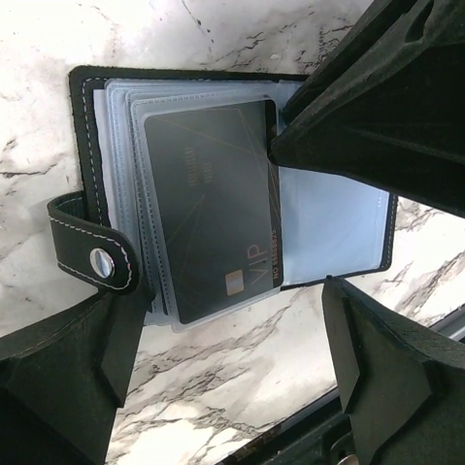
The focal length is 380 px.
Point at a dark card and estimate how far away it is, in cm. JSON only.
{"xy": [214, 175], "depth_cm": 14.7}
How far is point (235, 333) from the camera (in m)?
0.198
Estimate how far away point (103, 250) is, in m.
0.113
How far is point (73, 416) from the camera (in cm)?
8.8
